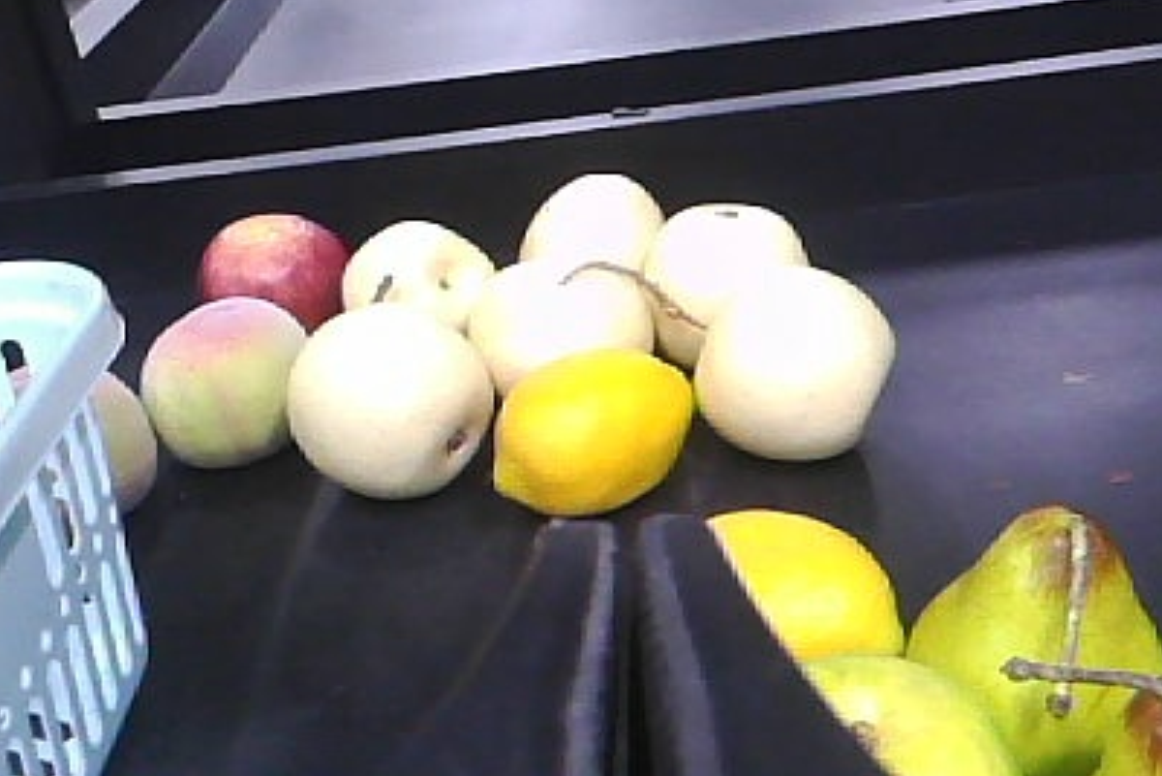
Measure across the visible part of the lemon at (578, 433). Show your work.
Real size ≈ 7.9 cm
Edge pixels: (495, 433), (687, 433)
Apparent size = 687 - 495 = 192 px
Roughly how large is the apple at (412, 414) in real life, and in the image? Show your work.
Real size ≈ 8.4 cm
Edge pixels: (302, 353), (475, 449)
Apparent size = √((475 - 302)² + (449 - 353)²) = 198 px
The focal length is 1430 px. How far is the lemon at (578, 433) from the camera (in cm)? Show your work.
Distance from the camera = focal length × real size / apparent size = 1430 × 7.9 / 192 = 58.8 cm
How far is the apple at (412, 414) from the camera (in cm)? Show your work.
Distance from the camera = focal length × real size / apparent size = 1430 × 8.4 / 198 = 60.7 cm
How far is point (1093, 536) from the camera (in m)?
0.417
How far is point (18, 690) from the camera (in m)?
0.425
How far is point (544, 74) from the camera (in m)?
0.912
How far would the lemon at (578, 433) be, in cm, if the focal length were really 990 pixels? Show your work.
Distance from the camera = focal length × real size / apparent size = 990 × 7.9 / 192 = 40.7 cm
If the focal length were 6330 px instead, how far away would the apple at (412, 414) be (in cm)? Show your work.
Distance from the camera = focal length × real size / apparent size = 6330 × 8.4 / 198 = 268.5 cm
